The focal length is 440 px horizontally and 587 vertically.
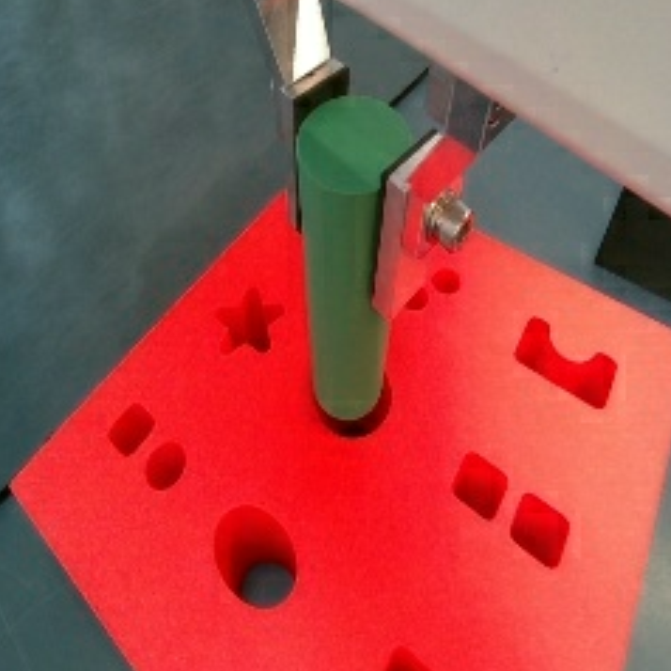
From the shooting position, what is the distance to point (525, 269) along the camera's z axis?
9.57 inches

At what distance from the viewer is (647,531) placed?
17.1cm

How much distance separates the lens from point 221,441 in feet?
0.655

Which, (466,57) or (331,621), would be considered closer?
(466,57)

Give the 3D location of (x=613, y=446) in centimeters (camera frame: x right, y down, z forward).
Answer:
(11.8, 3.6, 18.9)

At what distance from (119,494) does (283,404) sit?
7.7 cm

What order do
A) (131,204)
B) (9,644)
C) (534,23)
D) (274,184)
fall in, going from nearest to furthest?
1. (534,23)
2. (9,644)
3. (131,204)
4. (274,184)

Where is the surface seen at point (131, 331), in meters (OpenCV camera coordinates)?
(-0.134, -0.002, 0.285)

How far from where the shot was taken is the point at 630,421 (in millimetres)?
195

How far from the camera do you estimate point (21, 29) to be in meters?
0.260

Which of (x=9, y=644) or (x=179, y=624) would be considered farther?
(x=9, y=644)

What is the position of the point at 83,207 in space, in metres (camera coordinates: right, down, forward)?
(-0.159, -0.061, 0.272)

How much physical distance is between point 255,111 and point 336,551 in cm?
26.6

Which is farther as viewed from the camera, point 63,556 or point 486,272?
point 486,272

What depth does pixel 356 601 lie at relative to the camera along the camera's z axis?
16.3cm

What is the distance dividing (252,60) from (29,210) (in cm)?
18.0

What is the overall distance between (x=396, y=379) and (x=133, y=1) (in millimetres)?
265

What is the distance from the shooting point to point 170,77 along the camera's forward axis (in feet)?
1.008

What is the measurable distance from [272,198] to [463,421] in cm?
21.4

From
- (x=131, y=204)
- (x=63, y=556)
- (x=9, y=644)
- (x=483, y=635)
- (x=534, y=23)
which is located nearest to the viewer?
(x=534, y=23)

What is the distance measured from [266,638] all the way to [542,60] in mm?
156

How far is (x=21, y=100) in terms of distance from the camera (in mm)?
257

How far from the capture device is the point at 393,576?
0.167 m
